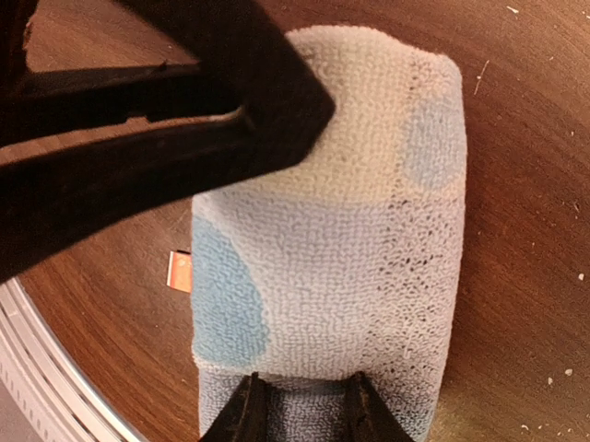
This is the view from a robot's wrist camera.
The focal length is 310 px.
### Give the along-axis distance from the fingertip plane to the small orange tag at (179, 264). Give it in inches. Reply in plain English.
The along-axis distance from the fingertips to the small orange tag at (179, 264) works out to 2 inches.

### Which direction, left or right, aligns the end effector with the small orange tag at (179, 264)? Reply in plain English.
Relative to my fingers, the small orange tag at (179, 264) is on my left.

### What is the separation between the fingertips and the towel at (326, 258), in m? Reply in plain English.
From the end effector fingertips to the towel at (326, 258) it is 0.05 meters.

